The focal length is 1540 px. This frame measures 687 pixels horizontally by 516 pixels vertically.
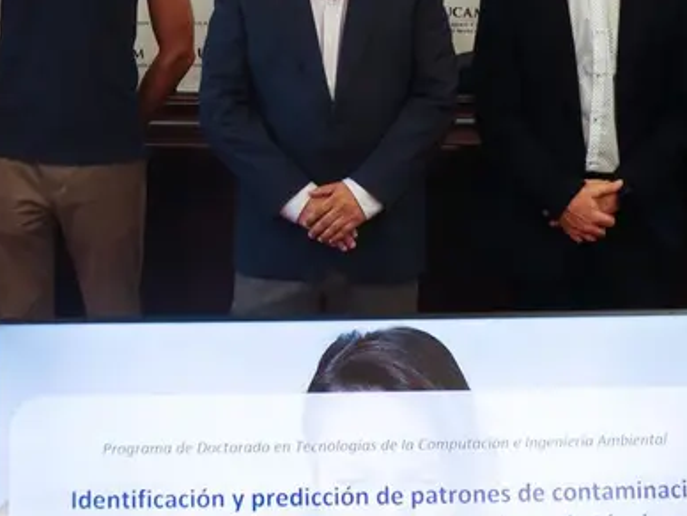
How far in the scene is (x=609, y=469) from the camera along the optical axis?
3.96ft

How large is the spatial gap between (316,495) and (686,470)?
0.95ft

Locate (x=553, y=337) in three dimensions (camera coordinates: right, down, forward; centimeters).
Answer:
(16, 6, 122)

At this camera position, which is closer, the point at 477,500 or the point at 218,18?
the point at 477,500

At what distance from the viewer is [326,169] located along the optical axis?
8.56 ft

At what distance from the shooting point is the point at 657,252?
2800 millimetres

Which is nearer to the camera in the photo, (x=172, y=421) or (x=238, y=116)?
(x=172, y=421)

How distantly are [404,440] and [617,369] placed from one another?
0.18 m

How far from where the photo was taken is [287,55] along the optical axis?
2601mm

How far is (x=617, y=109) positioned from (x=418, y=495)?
1.69 m

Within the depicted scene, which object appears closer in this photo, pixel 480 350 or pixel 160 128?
pixel 480 350

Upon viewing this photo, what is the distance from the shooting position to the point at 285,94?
2.61 m

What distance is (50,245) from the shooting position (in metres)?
2.91

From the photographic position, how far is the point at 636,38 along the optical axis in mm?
2737

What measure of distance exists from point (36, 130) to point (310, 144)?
54 cm

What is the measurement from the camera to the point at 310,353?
1.20m

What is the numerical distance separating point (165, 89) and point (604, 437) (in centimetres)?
193

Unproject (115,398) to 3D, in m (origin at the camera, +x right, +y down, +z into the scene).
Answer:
(-0.18, 0.11, 1.19)

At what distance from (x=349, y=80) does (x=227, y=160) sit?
0.25 meters

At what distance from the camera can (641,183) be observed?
2739mm

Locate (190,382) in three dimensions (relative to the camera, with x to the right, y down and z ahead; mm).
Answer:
(-119, 96, 1195)

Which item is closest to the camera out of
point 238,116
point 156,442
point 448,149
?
point 156,442

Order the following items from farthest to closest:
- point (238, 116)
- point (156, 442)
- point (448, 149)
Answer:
point (448, 149) → point (238, 116) → point (156, 442)
